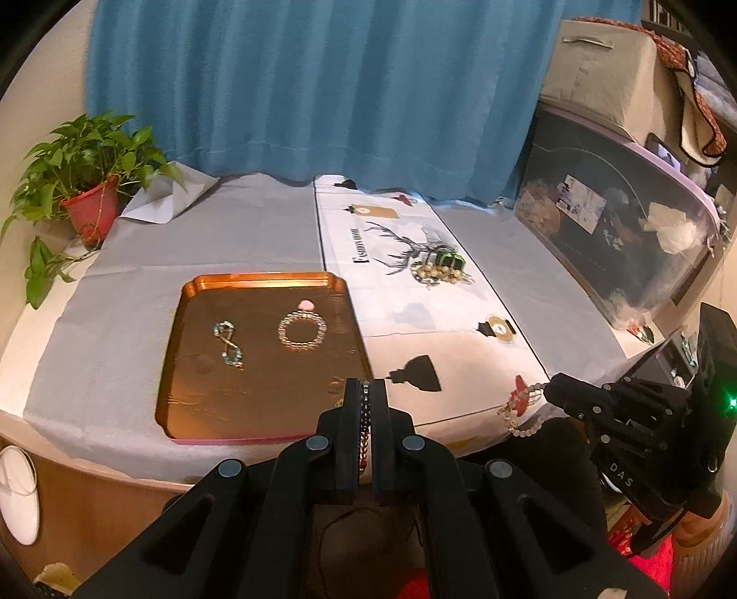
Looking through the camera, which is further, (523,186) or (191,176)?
(523,186)

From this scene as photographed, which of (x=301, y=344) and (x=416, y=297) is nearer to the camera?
(x=301, y=344)

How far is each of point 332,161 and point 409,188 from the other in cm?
22.8

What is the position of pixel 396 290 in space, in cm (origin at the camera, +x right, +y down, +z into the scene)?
(4.8, -3.7, 45.8)

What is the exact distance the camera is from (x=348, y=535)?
0.588 m

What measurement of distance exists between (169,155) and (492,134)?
87.3 centimetres

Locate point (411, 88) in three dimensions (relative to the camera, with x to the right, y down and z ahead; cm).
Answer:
(10.8, -53.9, 51.8)

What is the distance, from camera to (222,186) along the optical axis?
64.7 cm

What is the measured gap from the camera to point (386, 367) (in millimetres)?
349

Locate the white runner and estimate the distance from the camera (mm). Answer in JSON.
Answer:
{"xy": [414, 322], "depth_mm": 412}

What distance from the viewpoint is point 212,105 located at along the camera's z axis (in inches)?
18.02

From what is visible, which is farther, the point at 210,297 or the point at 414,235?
the point at 414,235

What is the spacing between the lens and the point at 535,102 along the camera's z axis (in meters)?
0.532

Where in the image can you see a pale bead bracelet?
[523, 407]

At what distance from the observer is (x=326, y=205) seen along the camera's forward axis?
0.635 meters

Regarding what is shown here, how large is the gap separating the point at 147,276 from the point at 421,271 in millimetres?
486

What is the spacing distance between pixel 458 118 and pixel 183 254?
0.697 metres

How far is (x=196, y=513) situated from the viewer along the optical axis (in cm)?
4.9

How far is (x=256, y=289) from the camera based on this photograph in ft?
1.321

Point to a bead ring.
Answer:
[302,330]
